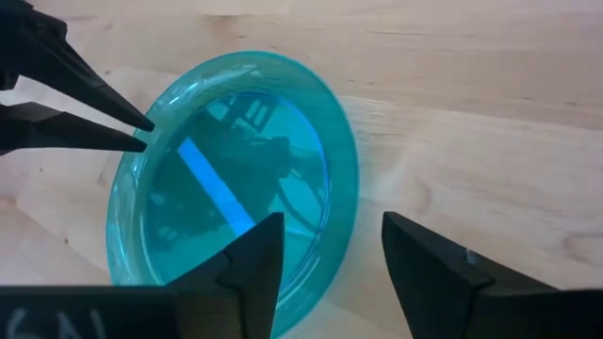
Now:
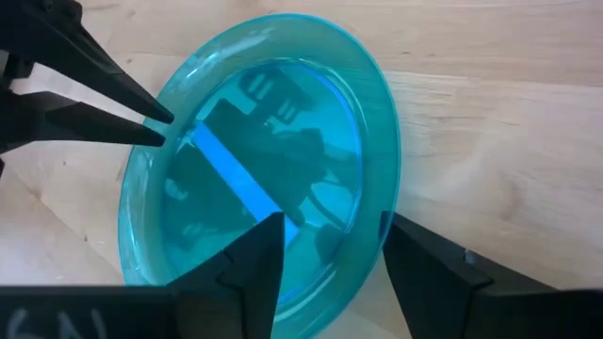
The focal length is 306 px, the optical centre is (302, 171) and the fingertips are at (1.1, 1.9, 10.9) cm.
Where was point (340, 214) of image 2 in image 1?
[305, 214]
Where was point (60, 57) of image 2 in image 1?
[48, 72]
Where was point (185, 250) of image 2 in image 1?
[166, 251]
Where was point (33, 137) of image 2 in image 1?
[20, 145]
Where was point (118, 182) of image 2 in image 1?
[99, 186]
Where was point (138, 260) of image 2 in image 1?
[124, 261]
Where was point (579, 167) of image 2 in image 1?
[469, 173]
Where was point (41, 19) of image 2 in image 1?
[33, 38]
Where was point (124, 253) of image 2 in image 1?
[112, 255]
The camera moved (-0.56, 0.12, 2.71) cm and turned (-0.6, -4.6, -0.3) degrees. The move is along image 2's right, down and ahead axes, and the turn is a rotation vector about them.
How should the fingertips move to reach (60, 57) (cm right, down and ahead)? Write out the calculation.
Match in image 1: (48, 72)
Lens distortion: small
Without the rotation = (48, 72) rotated by (0.6, 4.6, 0.3) degrees = (87, 73)
Disparity in x = 87 - 60 = 27 px
Pixels from centre = 87 - 302 = -215 px
Depth = (focal length * move right - pixels from centre * move ahead) / disparity = (306 * (-0.56) - (-215) * 2.71) / 27 = (-171.36 - (-582.65)) / 27 = 411.29 / 27 = 15.2 cm
Right of the camera = (x - centre x) * depth / focal length = (60 - 302) * 15.2 / 306 = -12.0 cm
Down from the camera = (y - centre y) * depth / focal length = (57 - 171) * 15.2 / 306 = -5.7 cm
Offset = (right, down, depth) - fingertips = (-12.0, -5.7, 15.2) - (1.1, 1.9, 10.9) = (-13.1, -7.6, 4.3) cm
Between the fingers? no
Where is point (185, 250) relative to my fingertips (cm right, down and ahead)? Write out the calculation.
Match in image 1: (166, 251)
Lens distortion: small
Without the rotation = (166, 251) rotated by (0.6, 4.6, 0.3) degrees = (194, 245)
Disparity in x = 194 - 185 = 9 px, too small to triangulate
Estimated depth ≈ 16.2 cm
Right of the camera = (x - centre x) * depth / focal length = (185 - 302) * 16.2 / 306 = -6.2 cm
Down from the camera = (y - centre y) * depth / focal length = (250 - 171) * 16.2 / 306 = 4.2 cm
Offset = (right, down, depth) - fingertips = (-6.2, 4.2, 16.2) - (1.1, 1.9, 10.9) = (-7.3, 2.3, 5.3) cm
Between the fingers? no
